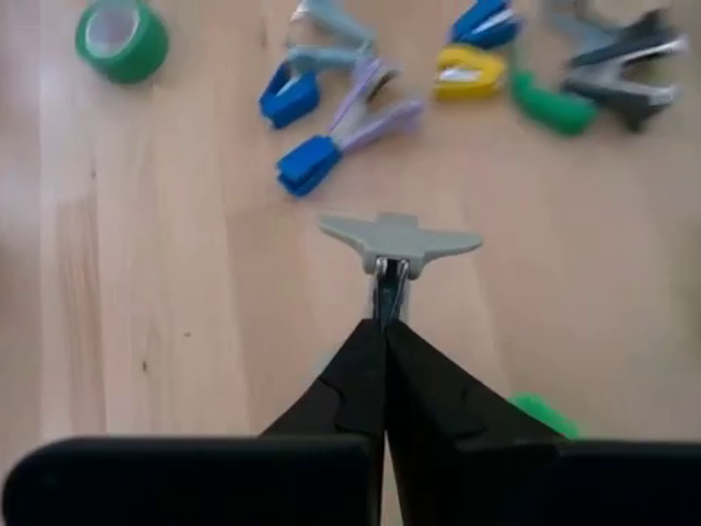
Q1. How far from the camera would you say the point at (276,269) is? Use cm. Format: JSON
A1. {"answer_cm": 28.4}

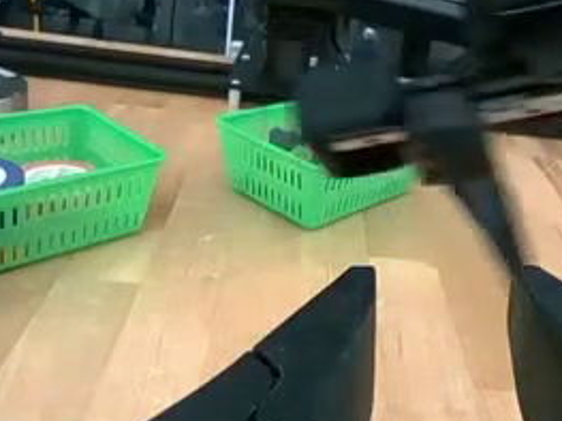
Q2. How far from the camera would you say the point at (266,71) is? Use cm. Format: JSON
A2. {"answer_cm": 75.3}

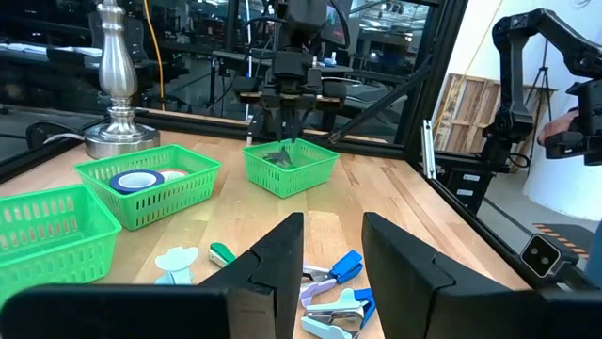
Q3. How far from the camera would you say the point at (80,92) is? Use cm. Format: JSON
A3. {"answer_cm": 307.6}

